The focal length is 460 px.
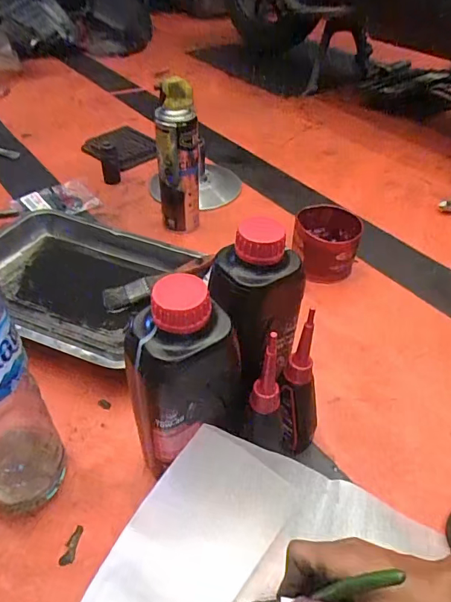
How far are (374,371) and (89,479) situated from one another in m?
0.36

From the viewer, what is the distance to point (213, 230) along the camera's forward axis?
0.82 m

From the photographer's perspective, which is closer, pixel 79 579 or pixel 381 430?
pixel 79 579

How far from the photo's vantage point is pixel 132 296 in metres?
0.66

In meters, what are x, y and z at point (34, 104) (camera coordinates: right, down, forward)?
(-0.513, -0.526, 1.227)

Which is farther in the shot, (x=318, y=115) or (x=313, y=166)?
(x=318, y=115)

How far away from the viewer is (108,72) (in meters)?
1.60

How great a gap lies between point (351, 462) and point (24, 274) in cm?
55.1

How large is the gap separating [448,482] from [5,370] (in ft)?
1.45

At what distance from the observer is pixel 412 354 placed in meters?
0.61

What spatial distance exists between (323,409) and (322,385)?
0.03m

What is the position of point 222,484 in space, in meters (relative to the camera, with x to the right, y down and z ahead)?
(-0.002, 0.168, 0.420)

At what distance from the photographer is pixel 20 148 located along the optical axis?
107.5 centimetres

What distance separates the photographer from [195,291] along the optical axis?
0.34 meters

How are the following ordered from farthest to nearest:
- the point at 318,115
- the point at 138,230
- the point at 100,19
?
the point at 100,19
the point at 318,115
the point at 138,230

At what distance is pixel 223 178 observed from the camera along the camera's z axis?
3.160ft

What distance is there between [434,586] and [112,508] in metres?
0.29

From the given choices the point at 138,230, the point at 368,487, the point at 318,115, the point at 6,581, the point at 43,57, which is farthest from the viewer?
the point at 43,57

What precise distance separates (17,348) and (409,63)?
1550 millimetres

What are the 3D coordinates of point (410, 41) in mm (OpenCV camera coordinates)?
(481, -673, 1188)

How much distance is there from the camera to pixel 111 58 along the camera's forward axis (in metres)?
1.68

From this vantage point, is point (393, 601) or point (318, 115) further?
point (318, 115)

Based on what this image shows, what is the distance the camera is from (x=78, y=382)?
57.7cm
